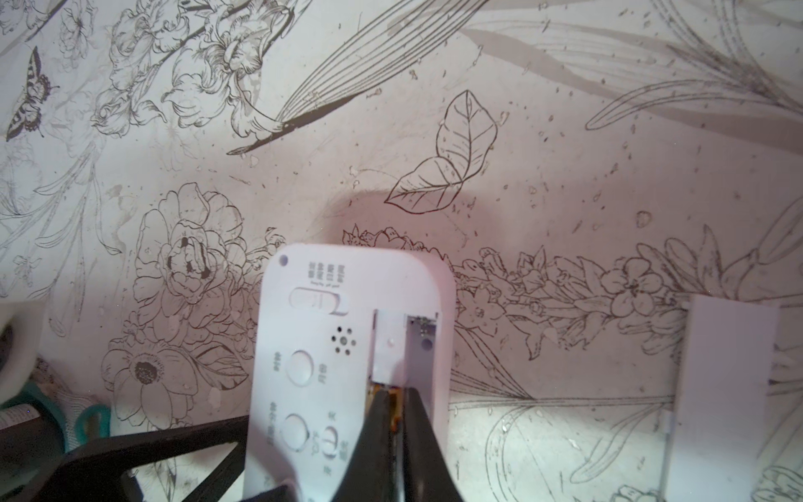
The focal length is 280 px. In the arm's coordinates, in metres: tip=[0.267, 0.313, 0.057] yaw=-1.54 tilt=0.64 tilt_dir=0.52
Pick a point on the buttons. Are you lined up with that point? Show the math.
Buttons: pixel (301, 367)
Going straight down, the gripper lands at: (427, 365)
Error right in the image ~ -0.038 m
Error up in the image ~ 0.008 m
Image right, in the arm's axes = (cos(yaw), sin(yaw)) = (cos(-1.54), sin(-1.54)) = (0.031, -1.000)
Image up, in the arm's axes = (-sin(yaw), cos(yaw)) = (1.000, 0.031)
Move = error right * image right + error up * image up = -0.038 * (0.031, -1.000) + 0.008 * (1.000, 0.031) = (0.007, 0.038) m
Goal = tip + move = (0.267, 0.313) + (0.007, 0.038) = (0.274, 0.351) m
Distance to move = sqrt(0.007**2 + 0.038**2) = 0.039 m
Lined up (within 0.02 m)? 0.039 >= 0.02, so no
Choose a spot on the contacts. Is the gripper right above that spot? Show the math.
Contacts: pixel (423, 323)
Going straight down, the gripper lands at: (427, 365)
Error right in the image ~ 0.008 m
Error up in the image ~ 0.026 m
Image right, in the arm's axes = (cos(yaw), sin(yaw)) = (cos(-1.54), sin(-1.54)) = (0.031, -1.000)
Image up, in the arm's axes = (-sin(yaw), cos(yaw)) = (1.000, 0.031)
Move = error right * image right + error up * image up = 0.008 * (0.031, -1.000) + 0.026 * (1.000, 0.031) = (0.026, -0.007) m
Goal = tip + move = (0.267, 0.313) + (0.026, -0.007) = (0.293, 0.306) m
Distance to move = sqrt(0.026**2 + (-0.007)**2) = 0.027 m
Lined up (within 0.02 m)? 0.027 >= 0.02, so no
